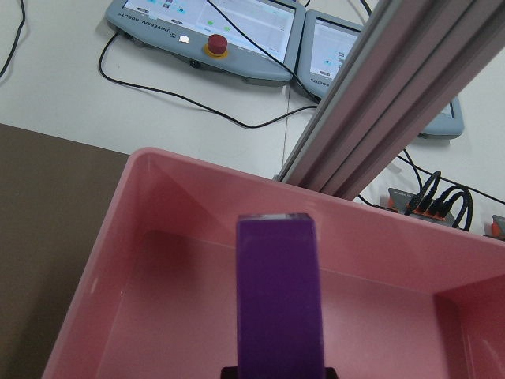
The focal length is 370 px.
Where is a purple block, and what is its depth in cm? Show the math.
Pixel: (278, 268)
Edges: (237, 298), (319, 296)
Size in pixels = sqrt((319 - 237)^2 + (298 - 296)^2) = 82 px
Real size ≈ 3.0 cm
Distance from the camera = focal length * real size / size in pixels = 370 * 3.0 / 82 = 13.5 cm
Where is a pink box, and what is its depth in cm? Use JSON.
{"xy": [413, 288], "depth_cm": 34.4}
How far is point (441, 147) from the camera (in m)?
0.634
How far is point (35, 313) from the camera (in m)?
0.259
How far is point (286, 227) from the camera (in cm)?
13.9
